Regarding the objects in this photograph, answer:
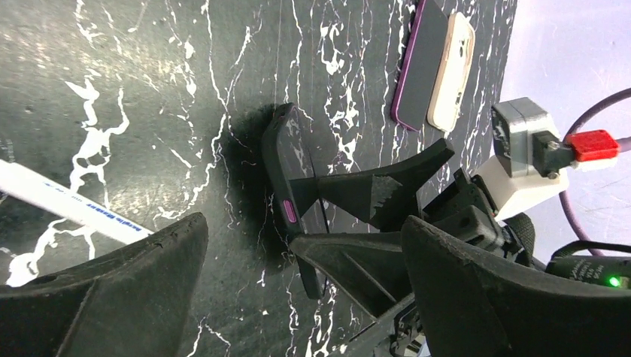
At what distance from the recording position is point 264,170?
10.00 inches

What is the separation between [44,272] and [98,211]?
0.039 metres

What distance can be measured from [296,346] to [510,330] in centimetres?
29.8

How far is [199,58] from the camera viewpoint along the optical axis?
0.656ft

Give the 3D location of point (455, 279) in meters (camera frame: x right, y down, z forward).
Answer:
(0.041, 0.030, 0.095)

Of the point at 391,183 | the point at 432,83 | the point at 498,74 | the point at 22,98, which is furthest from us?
the point at 498,74

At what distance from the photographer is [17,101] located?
0.142 meters

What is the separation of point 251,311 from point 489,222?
0.197 meters

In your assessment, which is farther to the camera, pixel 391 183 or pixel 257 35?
pixel 391 183

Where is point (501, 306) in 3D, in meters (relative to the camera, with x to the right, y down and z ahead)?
(0.041, 0.029, 0.072)

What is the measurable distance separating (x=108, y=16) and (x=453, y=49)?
1.372 feet

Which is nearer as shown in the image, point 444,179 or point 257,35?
point 257,35

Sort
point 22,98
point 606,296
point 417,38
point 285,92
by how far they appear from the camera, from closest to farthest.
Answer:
point 606,296, point 22,98, point 285,92, point 417,38

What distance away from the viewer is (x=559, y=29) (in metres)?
0.625

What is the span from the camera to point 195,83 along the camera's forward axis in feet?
0.660

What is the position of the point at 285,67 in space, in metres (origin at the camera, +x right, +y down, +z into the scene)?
(-0.023, -0.086, 0.251)

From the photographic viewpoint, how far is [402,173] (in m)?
0.271

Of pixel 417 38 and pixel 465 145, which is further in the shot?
pixel 465 145

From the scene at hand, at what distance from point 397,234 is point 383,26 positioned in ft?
0.755

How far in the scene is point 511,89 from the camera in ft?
2.237

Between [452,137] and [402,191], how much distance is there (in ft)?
0.969

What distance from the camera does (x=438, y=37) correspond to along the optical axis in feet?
1.331

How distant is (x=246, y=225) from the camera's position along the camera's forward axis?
0.251 m
